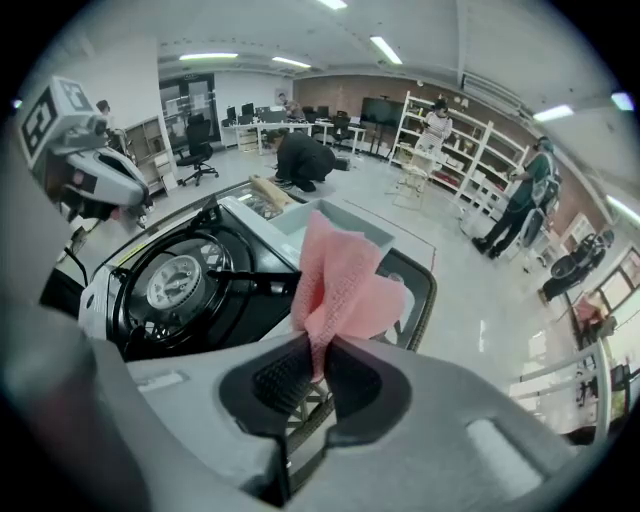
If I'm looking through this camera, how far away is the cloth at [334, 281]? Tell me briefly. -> Roughly 99 mm from the viewpoint.
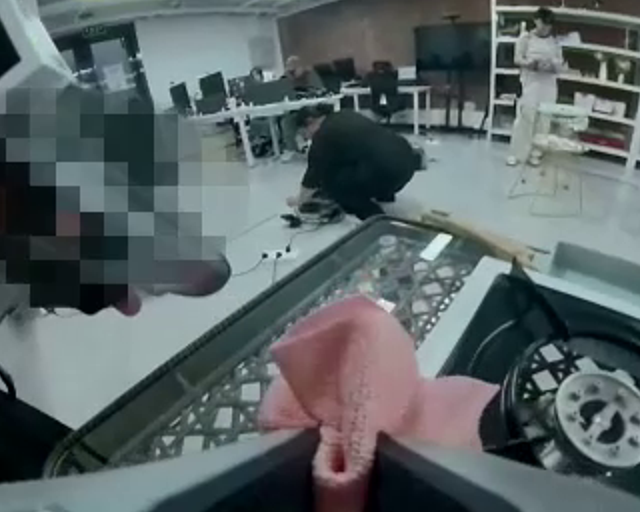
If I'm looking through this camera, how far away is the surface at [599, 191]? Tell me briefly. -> Roughly 2146 mm from the viewpoint.
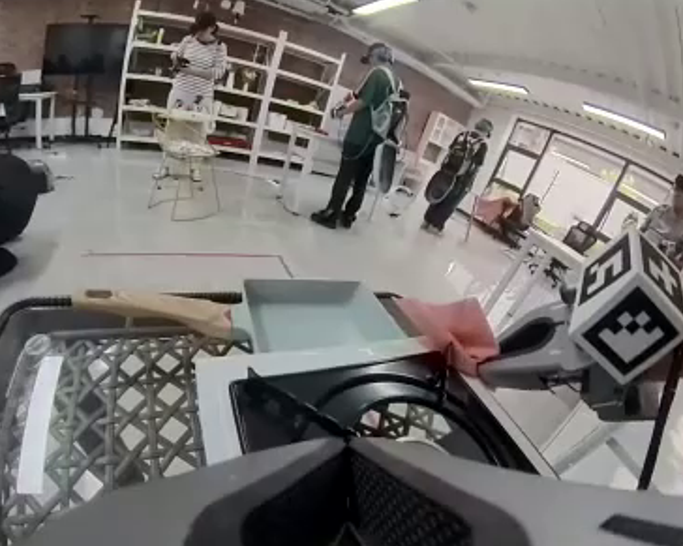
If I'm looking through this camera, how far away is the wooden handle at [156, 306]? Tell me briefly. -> Roughly 253 mm from the viewpoint.
